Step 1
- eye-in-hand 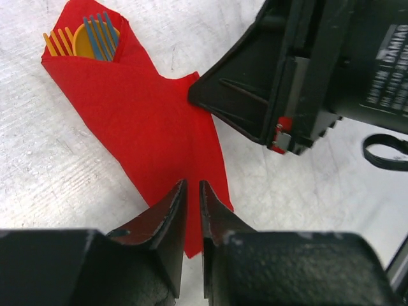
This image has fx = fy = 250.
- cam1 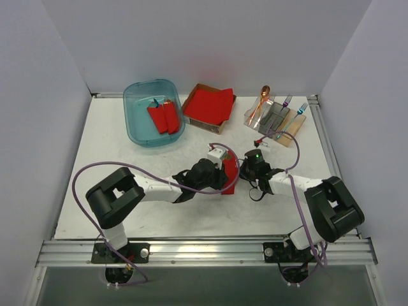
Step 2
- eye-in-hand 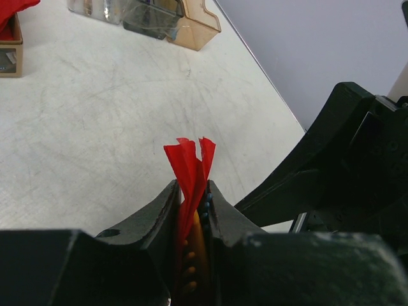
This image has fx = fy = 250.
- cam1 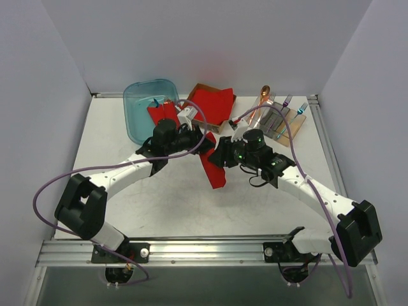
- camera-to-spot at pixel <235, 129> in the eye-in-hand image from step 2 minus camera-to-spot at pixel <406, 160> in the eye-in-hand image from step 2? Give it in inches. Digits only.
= 14.9
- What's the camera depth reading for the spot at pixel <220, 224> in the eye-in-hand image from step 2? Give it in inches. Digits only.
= 3.2
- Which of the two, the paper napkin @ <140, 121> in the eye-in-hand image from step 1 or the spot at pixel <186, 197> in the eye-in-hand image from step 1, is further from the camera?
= paper napkin @ <140, 121> in the eye-in-hand image from step 1
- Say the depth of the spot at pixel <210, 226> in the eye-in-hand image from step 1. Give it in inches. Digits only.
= 3.2
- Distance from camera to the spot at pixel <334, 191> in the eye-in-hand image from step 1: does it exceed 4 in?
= yes
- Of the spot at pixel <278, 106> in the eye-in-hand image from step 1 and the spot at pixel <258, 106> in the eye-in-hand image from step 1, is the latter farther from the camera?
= yes
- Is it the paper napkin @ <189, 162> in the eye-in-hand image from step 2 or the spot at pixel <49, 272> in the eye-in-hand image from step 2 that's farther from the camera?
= paper napkin @ <189, 162> in the eye-in-hand image from step 2
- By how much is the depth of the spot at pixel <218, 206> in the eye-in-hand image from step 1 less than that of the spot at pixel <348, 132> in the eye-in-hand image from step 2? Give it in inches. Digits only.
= 1.6
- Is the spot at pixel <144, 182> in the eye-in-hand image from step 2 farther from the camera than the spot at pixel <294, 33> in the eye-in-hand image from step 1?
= yes
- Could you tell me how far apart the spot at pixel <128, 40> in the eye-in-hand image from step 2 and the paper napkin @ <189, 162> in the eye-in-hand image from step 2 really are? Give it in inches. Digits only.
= 14.5
